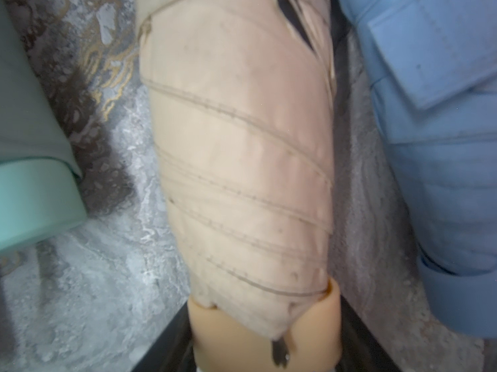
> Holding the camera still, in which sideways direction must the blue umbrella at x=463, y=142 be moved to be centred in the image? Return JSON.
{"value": "left"}
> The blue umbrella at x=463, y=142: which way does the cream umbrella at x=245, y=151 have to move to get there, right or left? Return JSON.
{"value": "right"}
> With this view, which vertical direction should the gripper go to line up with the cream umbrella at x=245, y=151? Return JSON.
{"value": "up"}
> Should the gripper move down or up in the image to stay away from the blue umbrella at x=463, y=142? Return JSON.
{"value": "down"}
